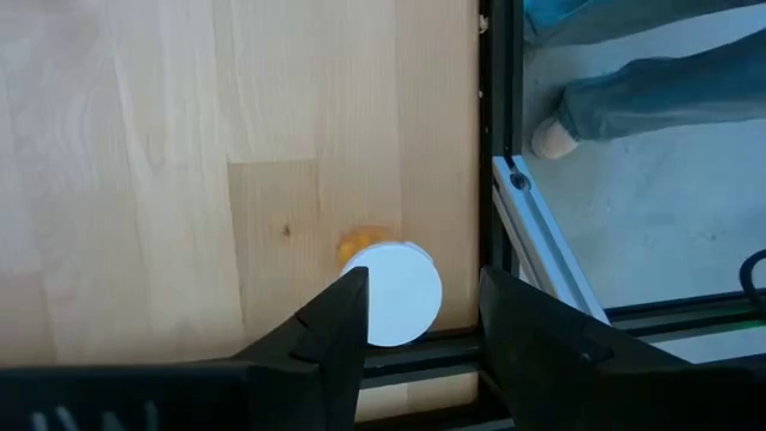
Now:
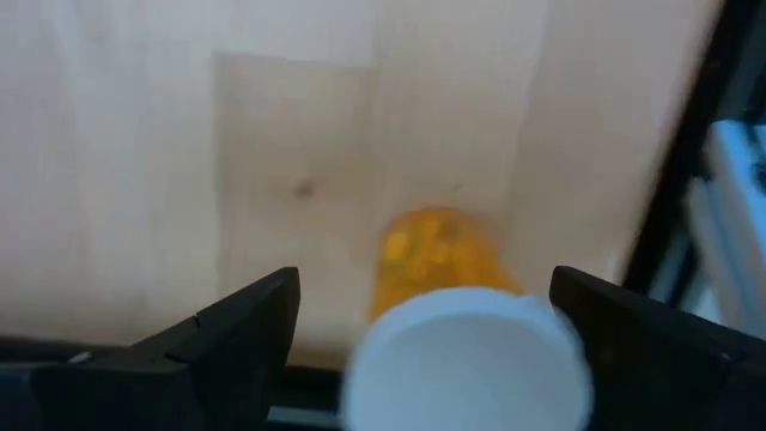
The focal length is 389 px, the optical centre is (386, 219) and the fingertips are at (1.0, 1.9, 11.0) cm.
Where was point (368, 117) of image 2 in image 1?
[317, 186]
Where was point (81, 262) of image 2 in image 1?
[144, 305]
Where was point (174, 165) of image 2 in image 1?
[205, 234]
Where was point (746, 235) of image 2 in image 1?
[513, 208]
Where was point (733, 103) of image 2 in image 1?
[497, 146]
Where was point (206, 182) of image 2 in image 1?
[226, 240]
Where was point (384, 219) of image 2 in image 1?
[336, 239]
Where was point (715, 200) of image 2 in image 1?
[501, 195]
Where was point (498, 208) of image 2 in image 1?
[398, 220]
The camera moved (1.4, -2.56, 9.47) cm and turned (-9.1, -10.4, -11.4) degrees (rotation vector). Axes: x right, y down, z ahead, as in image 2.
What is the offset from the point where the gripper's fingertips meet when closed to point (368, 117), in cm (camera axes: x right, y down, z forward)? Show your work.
Same point in image 1: (317, 186)
Lens distortion: small
Corrected for the turn = (317, 186) rotated by (9.1, 10.4, 11.4) degrees = (401, 117)
Shift in x = 401 - 368 = 33 px
Pixels from centre = 401 - 386 = 15 px
Depth = (focal length * move right - pixels from centre * move ahead) / shift = (389 * 1.4 - 15 * 9.47) / 33 = (544.6 - 142.05) / 33 = 402.55 / 33 = 12.2 cm
Right of the camera = (x - centre x) * depth / focal length = (368 - 386) * 12.2 / 389 = -0.6 cm
Down from the camera = (y - centre y) * depth / focal length = (117 - 219) * 12.2 / 389 = -3.2 cm
From the fingertips = (right, down, depth) - fingertips = (-0.6, -3.2, 12.2) - (1.0, 1.9, 11.0) = (-1.6, -5.1, 1.2) cm
Between the fingers? no
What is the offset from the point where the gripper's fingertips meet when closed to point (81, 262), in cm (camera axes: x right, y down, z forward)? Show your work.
Same point in image 1: (144, 305)
Lens distortion: small
Corrected for the turn = (144, 305) rotated by (9.1, 10.4, 11.4) degrees = (230, 200)
Shift in x = 230 - 81 = 149 px
Pixels from centre = 230 - 386 = -156 px
Depth = (focal length * move right - pixels from centre * move ahead) / shift = (389 * 1.4 - (-156) * 9.47) / 149 = (544.6 - (-1477.32)) / 149 = 2021.92 / 149 = 13.6 cm
Right of the camera ≈ -10.8 cm
Down from the camera ≈ 1.6 cm
From the fingertips = (right, down, depth) - fingertips = (-10.8, 1.6, 13.6) - (1.0, 1.9, 11.0) = (-11.8, -0.3, 2.6) cm
Between the fingers? no
